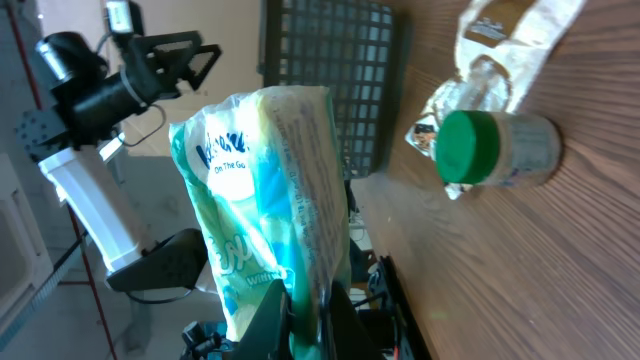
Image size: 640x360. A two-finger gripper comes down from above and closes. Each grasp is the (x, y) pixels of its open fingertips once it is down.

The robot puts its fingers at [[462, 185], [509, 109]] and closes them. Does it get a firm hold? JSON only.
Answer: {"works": true}

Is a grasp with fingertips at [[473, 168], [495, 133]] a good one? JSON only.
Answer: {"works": false, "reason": "too_narrow"}

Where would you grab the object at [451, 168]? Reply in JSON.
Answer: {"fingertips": [[476, 195], [489, 100]]}

